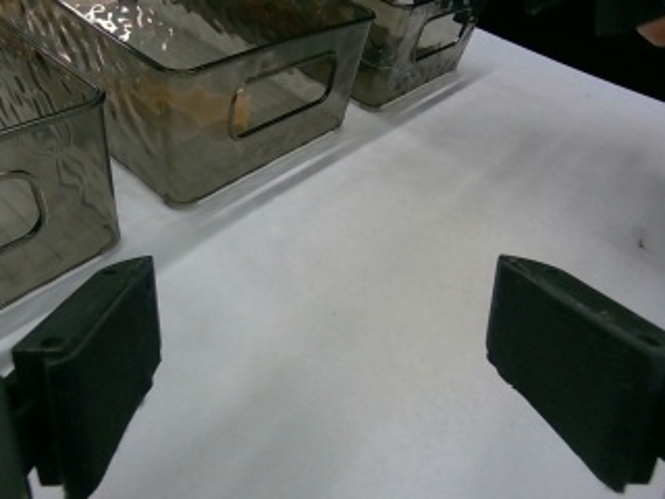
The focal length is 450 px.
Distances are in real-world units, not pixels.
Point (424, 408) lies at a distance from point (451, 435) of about 14 millimetres.
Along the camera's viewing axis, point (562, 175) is 342 millimetres out.
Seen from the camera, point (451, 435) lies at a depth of 181 millimetres.
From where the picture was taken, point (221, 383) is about 172 millimetres away.
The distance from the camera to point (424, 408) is 186 millimetres.
